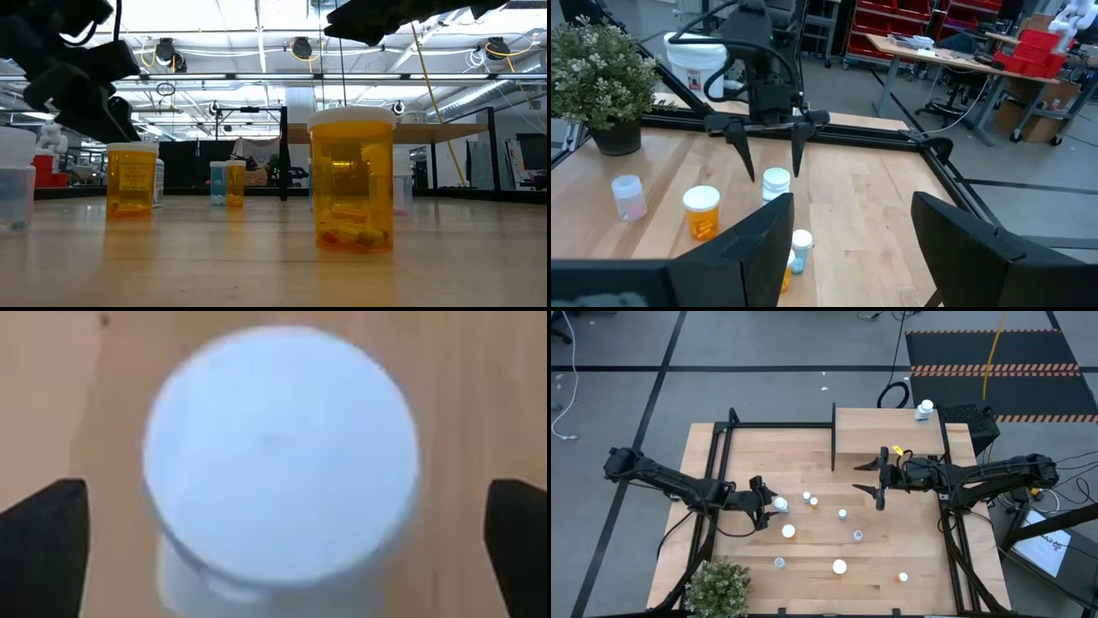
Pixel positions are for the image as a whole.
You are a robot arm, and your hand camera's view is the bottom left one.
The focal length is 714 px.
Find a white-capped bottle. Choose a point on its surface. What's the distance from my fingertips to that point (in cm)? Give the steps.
Where the fingertips would meet: pixel (279, 520), depth ≈ 11.0 cm
White-capped bottle: pixel (280, 487), depth ≈ 9.5 cm
Forward = object depth - fingertip depth = 9.5 - 11.0 = -1.5 cm
Right of the fingertips ≈ -0.1 cm
Down from the fingertips ≈ -0.7 cm
Straight-line distance = √(forward² + right² + down²) = √((-1.5)² + (-0.1)² + (-0.7)²) = 1.7 cm
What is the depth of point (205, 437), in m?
0.099
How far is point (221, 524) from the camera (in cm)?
9.4
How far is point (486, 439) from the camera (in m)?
0.180
